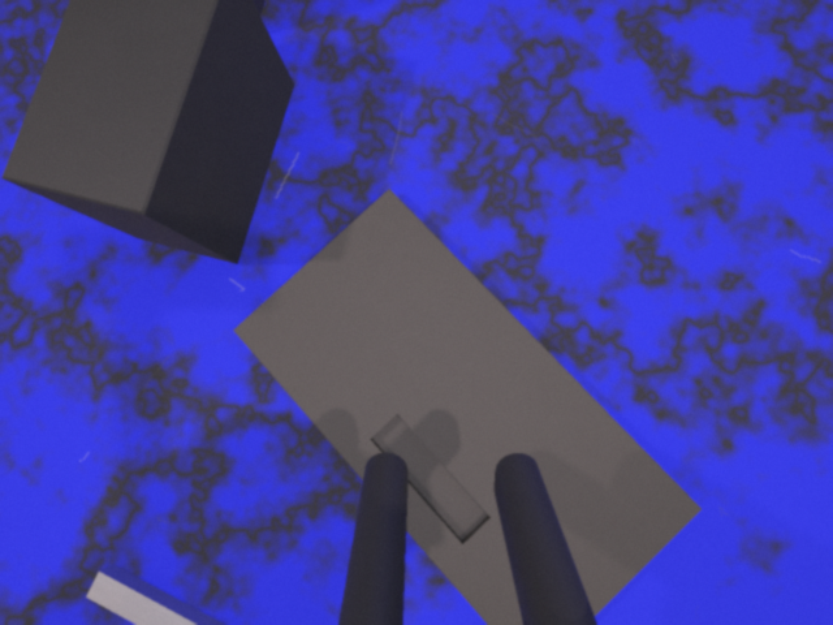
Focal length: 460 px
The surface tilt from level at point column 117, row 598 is 0°.
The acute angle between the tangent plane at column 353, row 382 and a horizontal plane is 0°.
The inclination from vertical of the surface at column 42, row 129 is 90°.
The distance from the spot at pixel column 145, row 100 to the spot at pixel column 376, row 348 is 5.0 in.
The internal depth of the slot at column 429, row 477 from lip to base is 0.2 in.
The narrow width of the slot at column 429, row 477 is 0.6 in.
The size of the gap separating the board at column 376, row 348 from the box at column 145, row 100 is 1.0 in.
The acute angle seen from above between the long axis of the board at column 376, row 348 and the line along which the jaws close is 47°.
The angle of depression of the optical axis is 82°.
